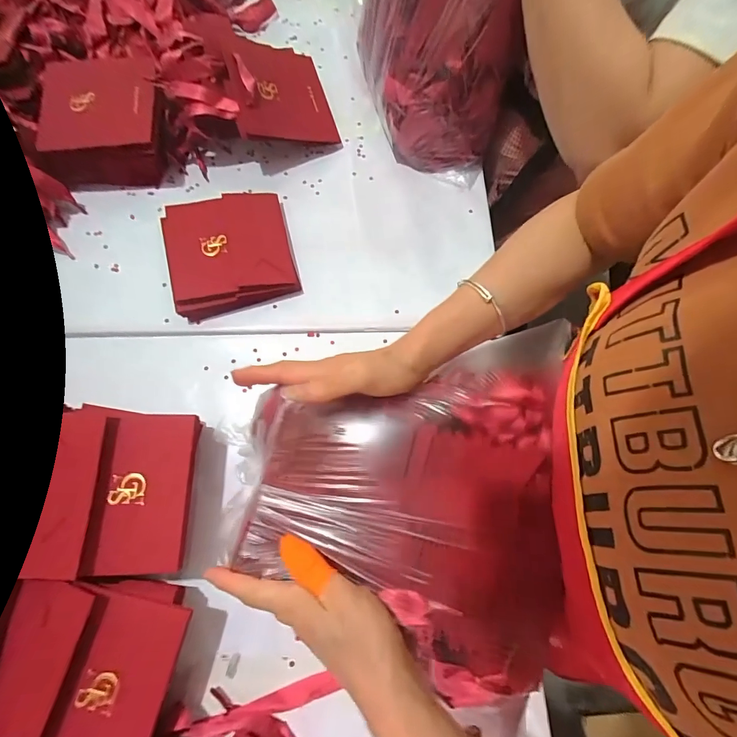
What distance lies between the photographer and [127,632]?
327mm

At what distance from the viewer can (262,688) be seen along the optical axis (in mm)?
365

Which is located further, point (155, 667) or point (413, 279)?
point (413, 279)

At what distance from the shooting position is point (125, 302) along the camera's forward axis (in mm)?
474

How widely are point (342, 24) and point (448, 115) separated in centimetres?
32.9

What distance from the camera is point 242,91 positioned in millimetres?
481

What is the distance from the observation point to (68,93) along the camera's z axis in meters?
0.490

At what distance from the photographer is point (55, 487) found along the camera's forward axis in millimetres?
357

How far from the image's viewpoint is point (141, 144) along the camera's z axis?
47.2 centimetres

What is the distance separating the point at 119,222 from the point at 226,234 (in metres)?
0.154

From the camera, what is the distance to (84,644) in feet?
1.051

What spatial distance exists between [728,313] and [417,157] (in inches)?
19.03

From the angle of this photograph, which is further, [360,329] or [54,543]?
[360,329]

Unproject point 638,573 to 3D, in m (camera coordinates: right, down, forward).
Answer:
(0.098, 0.074, 0.141)

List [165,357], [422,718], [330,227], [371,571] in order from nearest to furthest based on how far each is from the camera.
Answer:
[422,718] < [371,571] < [165,357] < [330,227]

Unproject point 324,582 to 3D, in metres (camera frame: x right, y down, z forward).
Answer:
(-0.028, 0.137, 0.250)

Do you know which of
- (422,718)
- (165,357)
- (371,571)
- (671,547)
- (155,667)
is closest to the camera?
(671,547)

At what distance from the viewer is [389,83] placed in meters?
0.465

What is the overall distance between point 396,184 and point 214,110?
247 millimetres

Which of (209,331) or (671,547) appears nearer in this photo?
(671,547)

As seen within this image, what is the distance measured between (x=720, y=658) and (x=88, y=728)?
1.382 feet

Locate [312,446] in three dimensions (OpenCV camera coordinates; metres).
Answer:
(-0.041, 0.057, 0.282)

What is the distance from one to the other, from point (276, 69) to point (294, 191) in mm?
170
